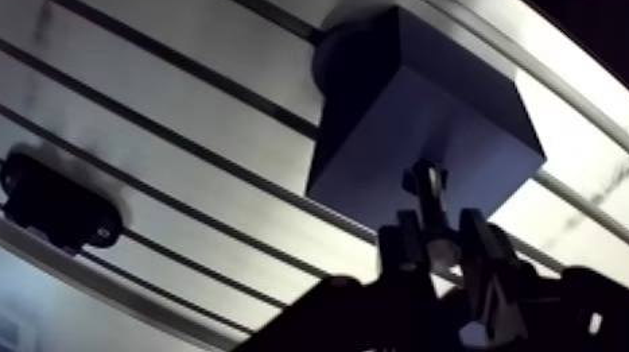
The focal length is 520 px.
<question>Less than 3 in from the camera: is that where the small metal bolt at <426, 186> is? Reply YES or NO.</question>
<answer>NO.</answer>
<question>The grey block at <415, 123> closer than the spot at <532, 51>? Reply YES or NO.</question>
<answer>YES.</answer>
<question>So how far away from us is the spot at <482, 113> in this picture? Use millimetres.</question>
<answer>190 mm.</answer>
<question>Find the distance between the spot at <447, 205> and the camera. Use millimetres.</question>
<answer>216 mm.</answer>
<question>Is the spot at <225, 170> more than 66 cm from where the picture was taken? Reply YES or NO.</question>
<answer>NO.</answer>
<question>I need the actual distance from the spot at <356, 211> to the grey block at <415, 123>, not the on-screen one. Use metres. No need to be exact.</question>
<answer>0.05 m.</answer>
